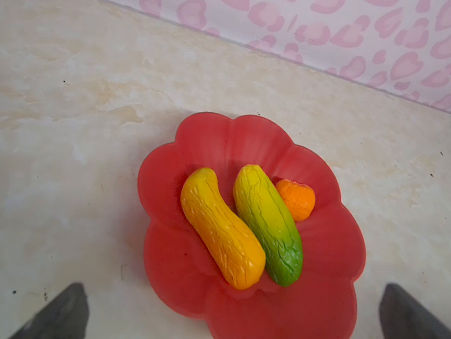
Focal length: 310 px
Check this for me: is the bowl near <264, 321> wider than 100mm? yes
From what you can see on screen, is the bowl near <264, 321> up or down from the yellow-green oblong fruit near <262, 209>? down
